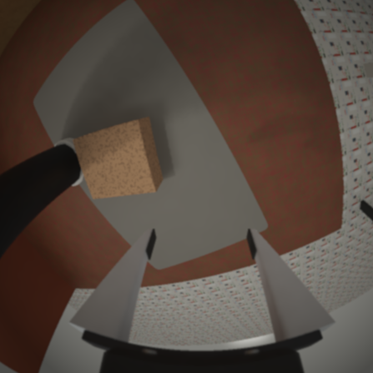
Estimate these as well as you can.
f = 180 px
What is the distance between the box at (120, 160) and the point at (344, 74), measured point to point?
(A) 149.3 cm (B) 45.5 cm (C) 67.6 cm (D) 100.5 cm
(A)
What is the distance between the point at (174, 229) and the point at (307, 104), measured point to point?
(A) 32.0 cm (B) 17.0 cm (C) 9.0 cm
(A)
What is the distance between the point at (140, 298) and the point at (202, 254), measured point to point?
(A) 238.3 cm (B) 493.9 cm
(A)
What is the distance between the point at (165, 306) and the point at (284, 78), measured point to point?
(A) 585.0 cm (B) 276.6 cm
(B)
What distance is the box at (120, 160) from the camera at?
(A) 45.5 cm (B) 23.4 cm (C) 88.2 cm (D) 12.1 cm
(B)
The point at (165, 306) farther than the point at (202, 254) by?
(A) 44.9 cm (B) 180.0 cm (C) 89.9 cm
(B)
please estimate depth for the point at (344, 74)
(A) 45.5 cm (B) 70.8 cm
(B)
